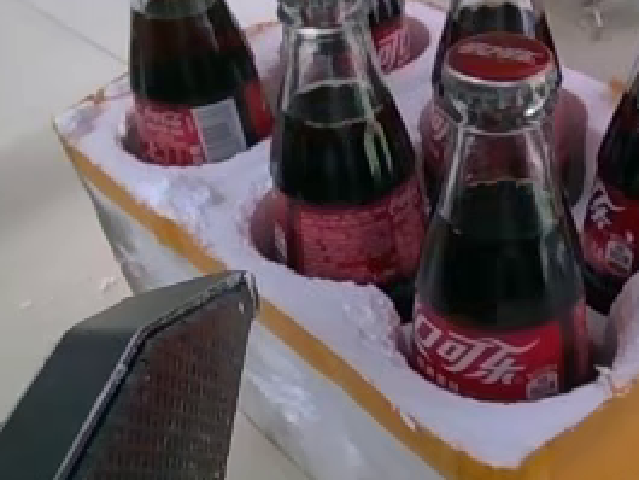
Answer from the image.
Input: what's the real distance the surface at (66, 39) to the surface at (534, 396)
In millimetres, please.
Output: 495 mm
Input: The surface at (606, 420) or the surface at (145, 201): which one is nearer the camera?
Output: the surface at (606, 420)
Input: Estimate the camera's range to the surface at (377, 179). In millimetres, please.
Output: 300 mm
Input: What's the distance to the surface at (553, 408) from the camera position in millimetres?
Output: 241 mm
